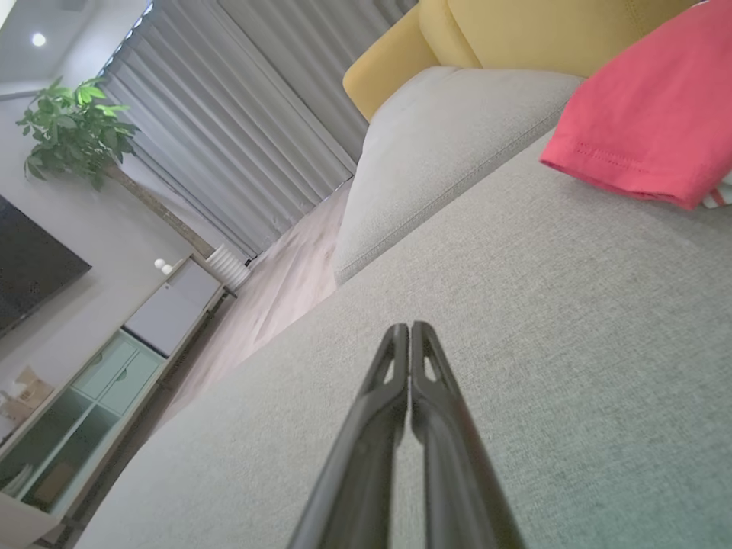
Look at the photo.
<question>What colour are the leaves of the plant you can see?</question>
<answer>The leaves are green.</answer>
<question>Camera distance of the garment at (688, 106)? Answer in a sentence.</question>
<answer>The garment at (688, 106) appears at a camera distance of 18 cm.</answer>
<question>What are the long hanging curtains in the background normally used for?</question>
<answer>They are normally used to cover a window and block light or give privacy.</answer>
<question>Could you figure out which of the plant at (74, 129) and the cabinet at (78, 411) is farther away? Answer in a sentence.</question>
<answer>Out of the plant at (74, 129) and the cabinet at (78, 411), the one further from the camera is the plant.</answer>
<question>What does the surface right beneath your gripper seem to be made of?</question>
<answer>It seems to be made of woven fabric.</answer>
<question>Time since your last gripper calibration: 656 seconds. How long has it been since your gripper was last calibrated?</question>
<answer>656 seconds.</answer>
